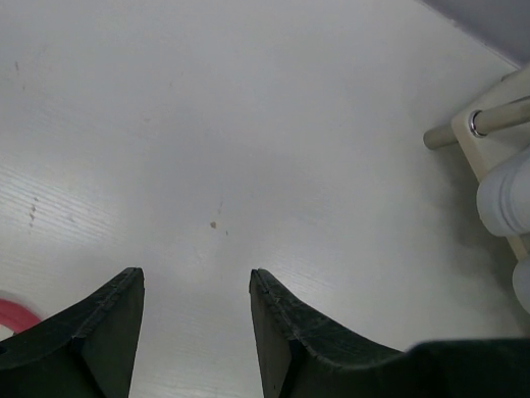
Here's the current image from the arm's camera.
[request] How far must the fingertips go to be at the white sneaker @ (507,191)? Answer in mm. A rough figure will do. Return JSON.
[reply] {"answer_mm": 388}
